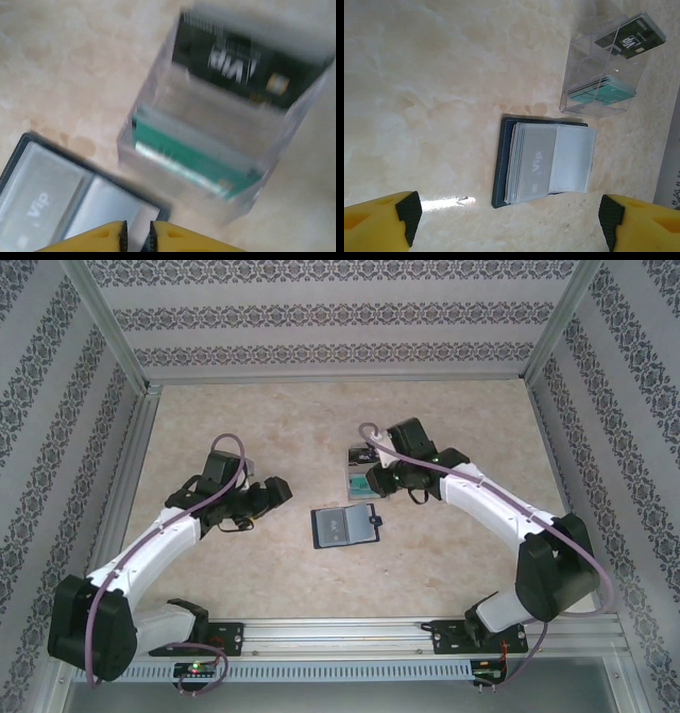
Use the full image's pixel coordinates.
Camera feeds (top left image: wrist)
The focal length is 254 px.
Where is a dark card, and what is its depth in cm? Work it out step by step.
Location: (246, 58)
Endpoints: (175, 41), (309, 86)
Apparent span = sqrt((309 - 175)^2 + (86 - 41)^2) = 141 px
Real span: about 9.0 cm
Depth = focal length * real span / apparent span = 254 * 9.0 / 141 = 16.2 cm
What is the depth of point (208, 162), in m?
0.170
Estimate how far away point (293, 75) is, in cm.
15.4
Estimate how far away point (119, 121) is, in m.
0.236
